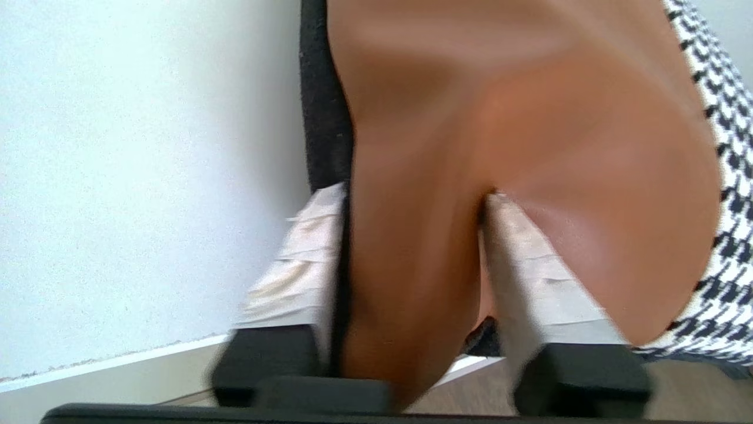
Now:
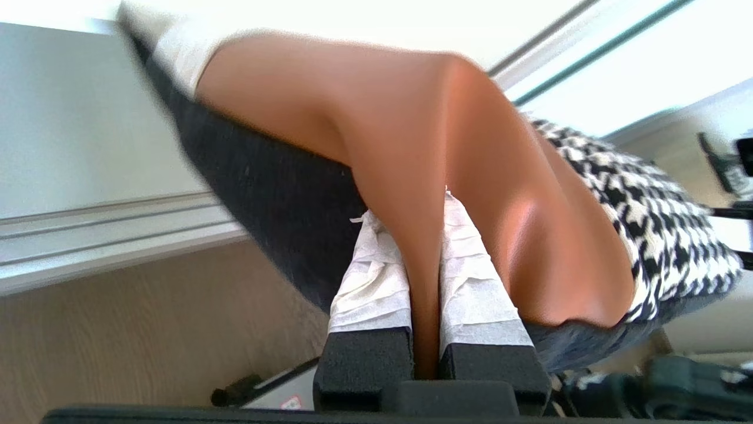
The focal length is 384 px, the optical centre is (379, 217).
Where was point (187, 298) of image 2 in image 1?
out of view
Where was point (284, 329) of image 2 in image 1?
out of view
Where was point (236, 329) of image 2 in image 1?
out of view
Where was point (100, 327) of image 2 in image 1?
out of view
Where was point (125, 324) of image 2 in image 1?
out of view
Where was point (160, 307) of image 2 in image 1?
out of view
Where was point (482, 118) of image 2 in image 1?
moved
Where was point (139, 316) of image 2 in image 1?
out of view
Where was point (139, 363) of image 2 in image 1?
out of view
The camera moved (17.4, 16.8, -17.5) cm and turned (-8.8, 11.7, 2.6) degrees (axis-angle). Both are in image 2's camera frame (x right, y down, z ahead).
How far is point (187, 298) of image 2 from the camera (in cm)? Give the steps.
Match in image 1: out of view, so can't triangulate
Depth by eye ≈ 78.3 cm
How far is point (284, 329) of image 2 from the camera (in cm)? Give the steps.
Match in image 1: out of view, so can't triangulate
Depth by eye ≈ 89.0 cm
